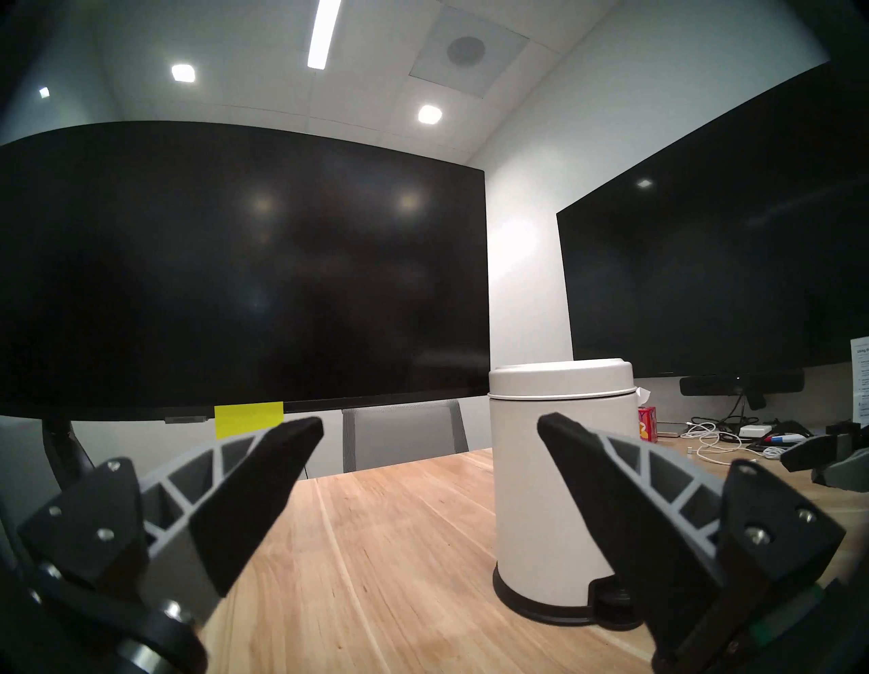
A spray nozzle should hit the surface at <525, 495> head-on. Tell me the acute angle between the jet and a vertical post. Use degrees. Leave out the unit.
89
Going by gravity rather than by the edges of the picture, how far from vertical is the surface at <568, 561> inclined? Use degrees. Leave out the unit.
1
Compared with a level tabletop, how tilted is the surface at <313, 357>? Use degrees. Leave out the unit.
83
